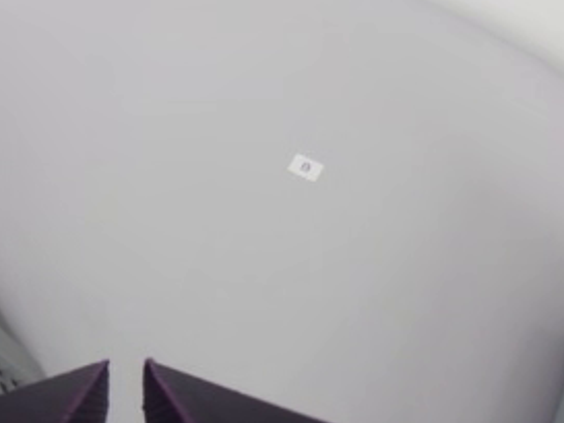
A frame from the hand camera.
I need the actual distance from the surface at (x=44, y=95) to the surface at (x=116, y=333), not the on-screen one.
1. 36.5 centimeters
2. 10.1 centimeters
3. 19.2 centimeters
3
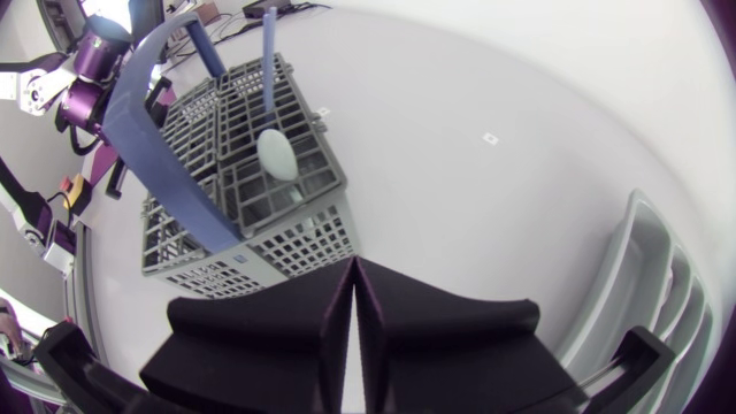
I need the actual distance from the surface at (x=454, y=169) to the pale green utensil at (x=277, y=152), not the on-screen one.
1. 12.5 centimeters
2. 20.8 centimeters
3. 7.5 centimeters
2
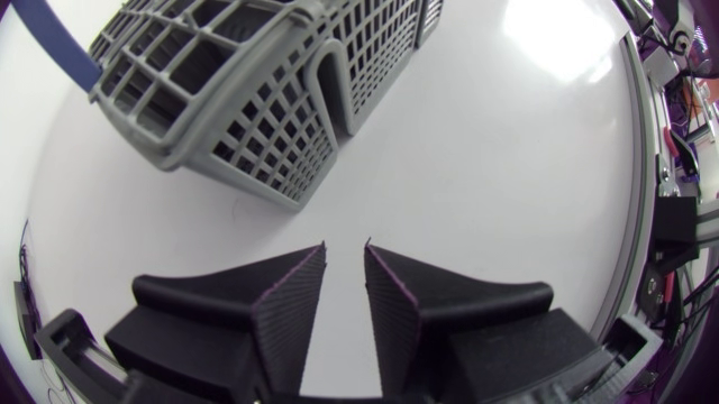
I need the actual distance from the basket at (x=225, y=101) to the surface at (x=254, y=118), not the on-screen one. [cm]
1.7 centimeters
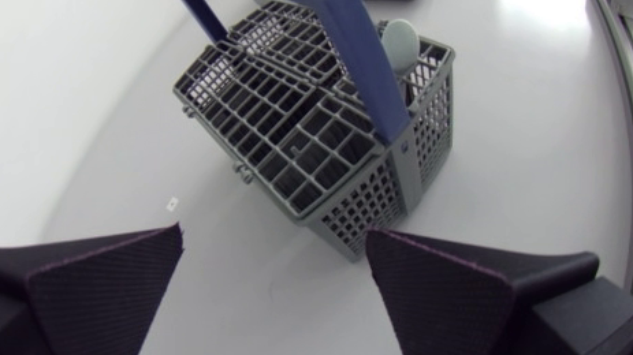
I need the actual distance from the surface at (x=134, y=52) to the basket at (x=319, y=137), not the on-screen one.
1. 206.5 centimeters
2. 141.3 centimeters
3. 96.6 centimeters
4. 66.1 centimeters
4
